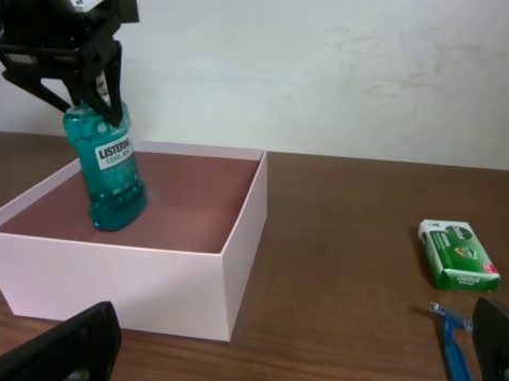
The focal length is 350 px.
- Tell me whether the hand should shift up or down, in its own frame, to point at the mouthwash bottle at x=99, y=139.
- Down.
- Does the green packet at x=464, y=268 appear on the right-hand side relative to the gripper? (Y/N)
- Y.
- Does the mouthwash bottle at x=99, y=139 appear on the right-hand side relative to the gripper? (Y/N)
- N.
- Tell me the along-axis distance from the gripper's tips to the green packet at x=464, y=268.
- About 20.3cm.
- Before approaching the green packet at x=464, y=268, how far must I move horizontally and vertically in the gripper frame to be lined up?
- Right: 16.9cm / down: 13.4cm.
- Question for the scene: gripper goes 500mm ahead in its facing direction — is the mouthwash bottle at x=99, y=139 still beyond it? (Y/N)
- N.
